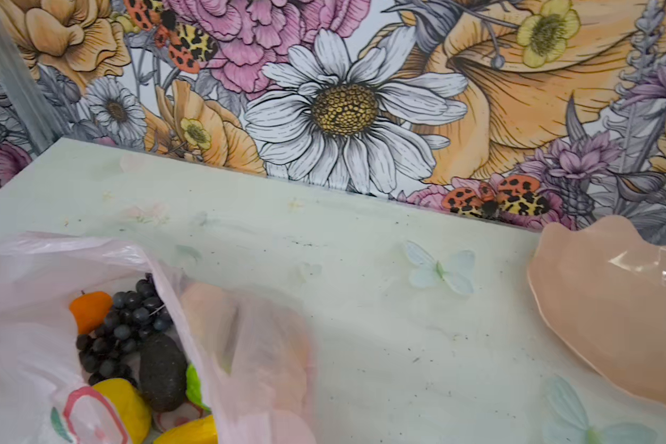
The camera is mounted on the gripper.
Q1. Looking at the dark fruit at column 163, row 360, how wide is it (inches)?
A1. About 2.0 inches across.

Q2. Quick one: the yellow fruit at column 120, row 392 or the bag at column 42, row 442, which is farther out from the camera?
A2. The yellow fruit is further.

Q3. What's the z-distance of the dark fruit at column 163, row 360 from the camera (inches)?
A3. I'd say 15.3 inches.

